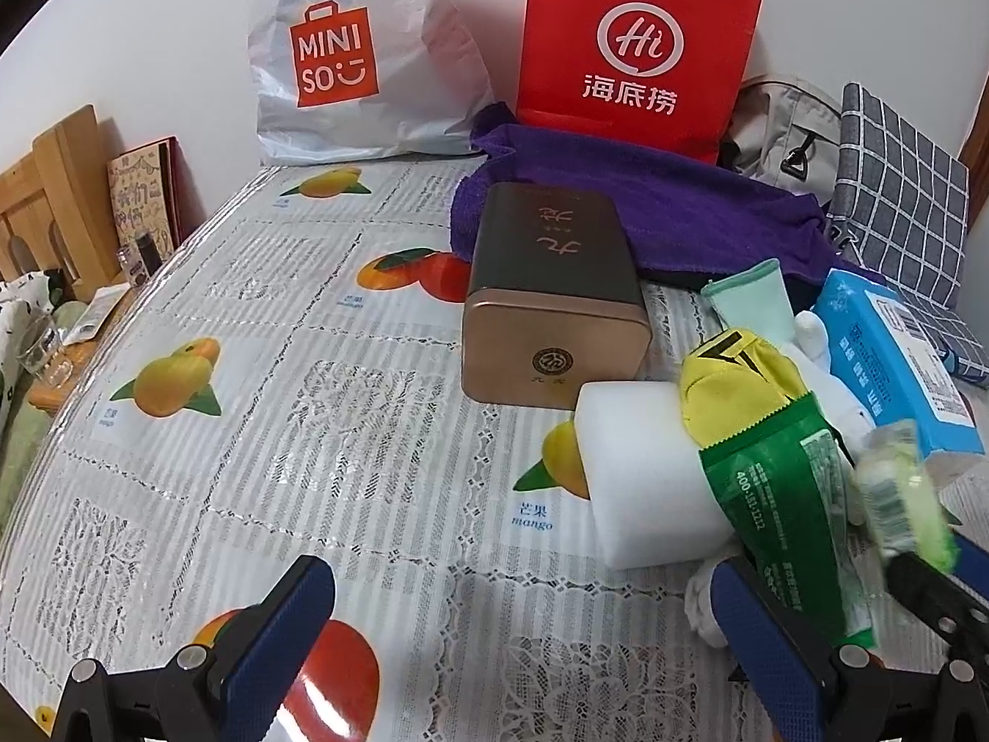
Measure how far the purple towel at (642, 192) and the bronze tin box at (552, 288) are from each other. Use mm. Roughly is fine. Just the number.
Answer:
282
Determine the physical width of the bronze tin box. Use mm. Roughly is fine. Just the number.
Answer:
76
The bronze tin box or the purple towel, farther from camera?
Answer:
purple towel
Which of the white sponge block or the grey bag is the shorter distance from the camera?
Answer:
white sponge block
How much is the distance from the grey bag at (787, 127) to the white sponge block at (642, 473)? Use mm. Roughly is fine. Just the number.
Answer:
484
